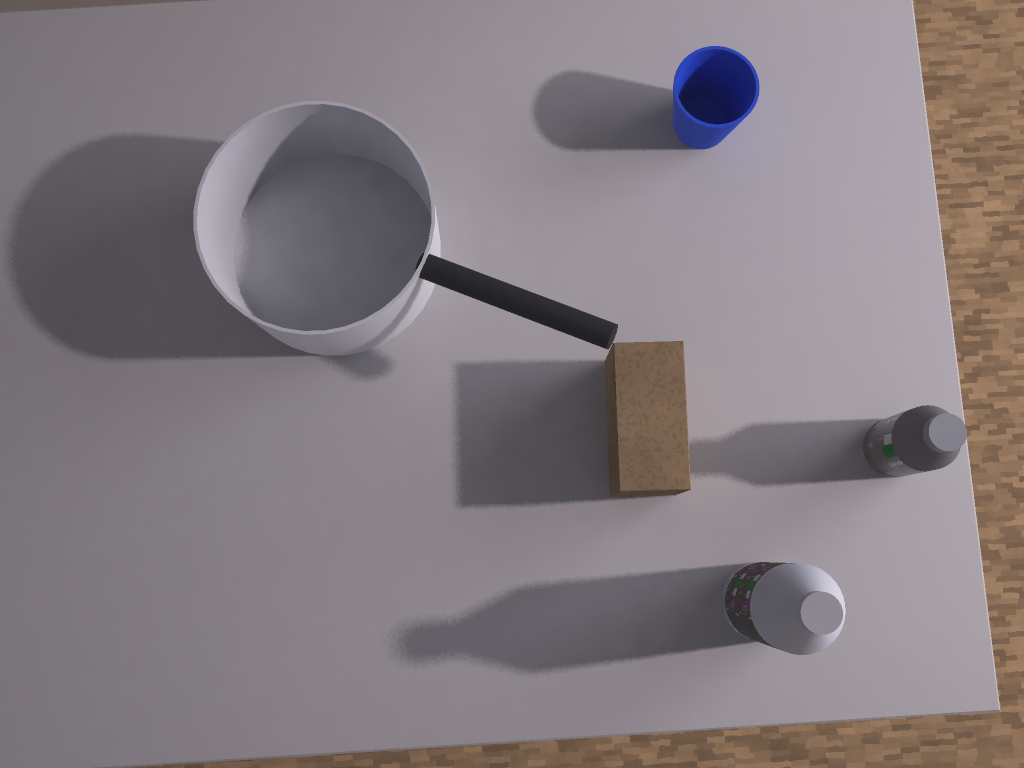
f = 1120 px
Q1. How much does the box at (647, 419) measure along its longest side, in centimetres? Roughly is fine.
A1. That's around 13 cm.

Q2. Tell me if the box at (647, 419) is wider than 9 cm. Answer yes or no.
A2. No.

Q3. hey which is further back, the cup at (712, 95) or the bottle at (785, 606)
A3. The cup.

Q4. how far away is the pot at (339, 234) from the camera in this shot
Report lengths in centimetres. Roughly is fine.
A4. The pot at (339, 234) sits about 104 cm away.

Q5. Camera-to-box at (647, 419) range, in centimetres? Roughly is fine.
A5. It's about 92 cm away.

